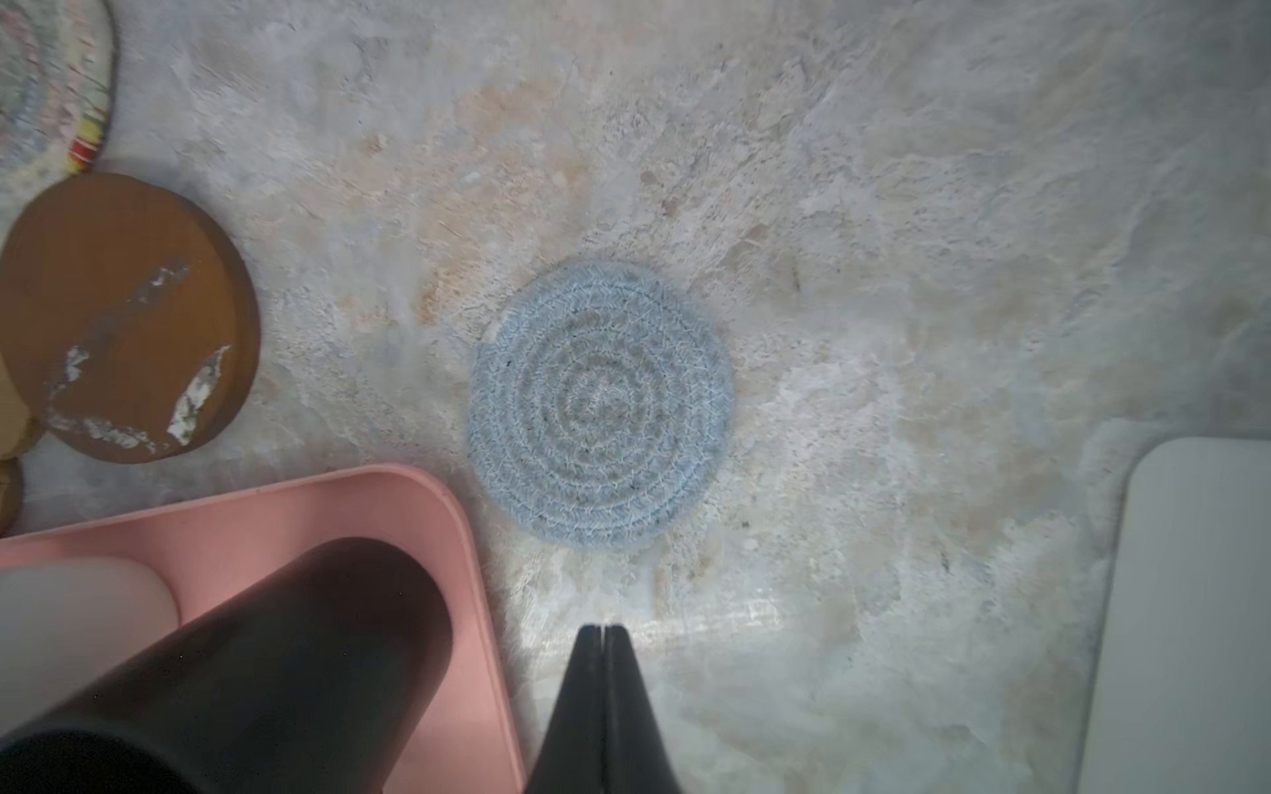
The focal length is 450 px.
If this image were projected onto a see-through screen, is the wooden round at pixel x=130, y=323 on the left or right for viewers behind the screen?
right
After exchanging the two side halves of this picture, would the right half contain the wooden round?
yes
